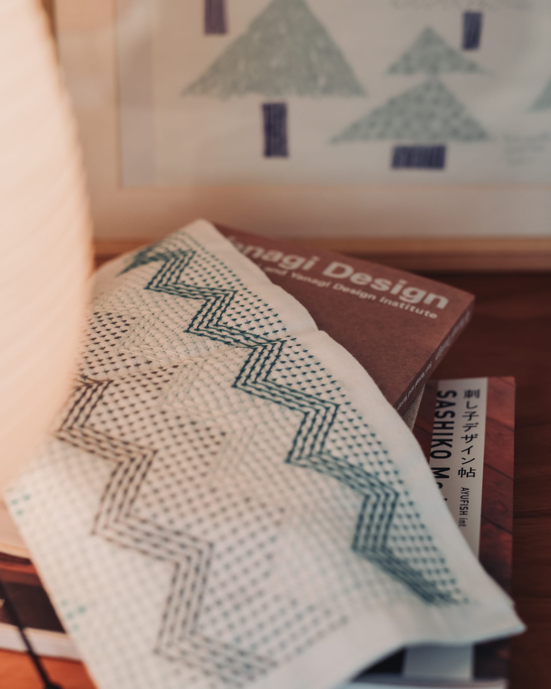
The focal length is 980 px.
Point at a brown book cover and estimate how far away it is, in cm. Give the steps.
Location: (368, 309)
Opposite edges: (219, 229), (445, 353)
Span in the image = sqrt((445 - 219)^2 + (353 - 229)^2) = 258 px
True span: about 17.0 cm
Distance from the camera = focal length * true span / span in the image = 980 * 17.0 / 258 = 64.6 cm
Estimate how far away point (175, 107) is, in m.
0.773
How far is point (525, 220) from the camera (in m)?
0.812
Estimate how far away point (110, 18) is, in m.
0.750
